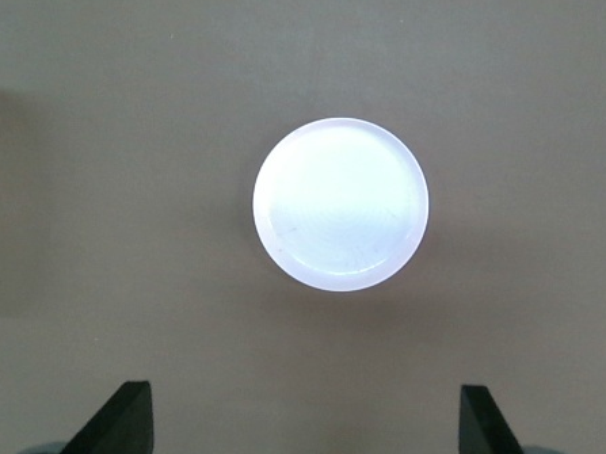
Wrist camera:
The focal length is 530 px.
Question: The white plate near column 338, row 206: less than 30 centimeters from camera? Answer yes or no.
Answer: No.

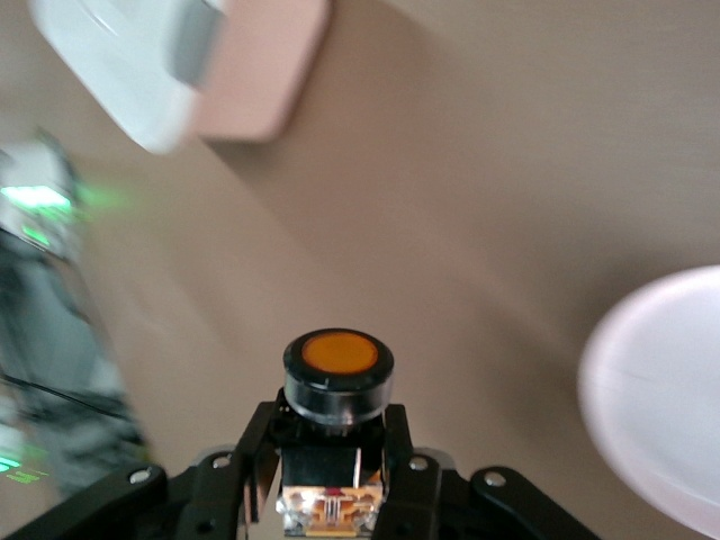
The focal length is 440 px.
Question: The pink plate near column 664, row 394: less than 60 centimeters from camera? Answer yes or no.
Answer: Yes.

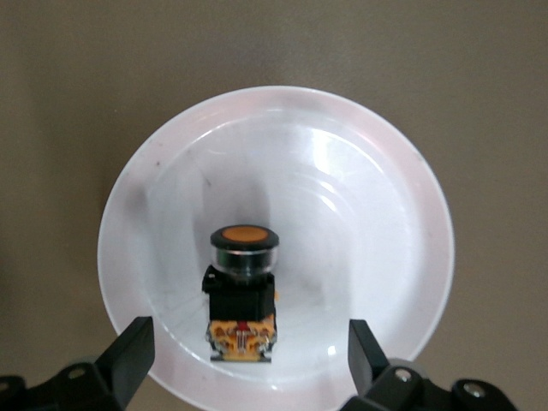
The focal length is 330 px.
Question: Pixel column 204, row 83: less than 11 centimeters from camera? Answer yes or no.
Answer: No.

